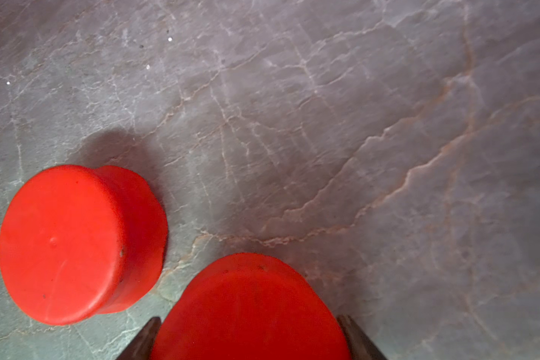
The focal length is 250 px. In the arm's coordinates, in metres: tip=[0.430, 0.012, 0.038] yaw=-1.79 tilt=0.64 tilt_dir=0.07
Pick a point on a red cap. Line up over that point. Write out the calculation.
Red cap: pixel (248, 359)
Where the gripper would land: (247, 334)
Error right in the picture ~ 0.007 m
Error up in the picture ~ 0.005 m (as if seen from straight overhead; perspective puts the point's pixel below the landing spot)
Picture right, in the arm's axes = (cos(yaw), sin(yaw)) = (cos(-1.79), sin(-1.79)) = (-0.217, -0.976)
Picture up, in the arm's axes = (-sin(yaw), cos(yaw)) = (0.976, -0.217)
Move = error right * picture right + error up * picture up = 0.007 * (-0.217, -0.976) + 0.005 * (0.976, -0.217) = (0.003, -0.008) m
Goal = tip + move = (0.430, 0.012) + (0.003, -0.008) = (0.433, 0.004) m
Distance to move = sqrt(0.003**2 + (-0.008)**2) = 0.009 m
Already lined up (within 0.02 m)? 0.009 < 0.02, so yes
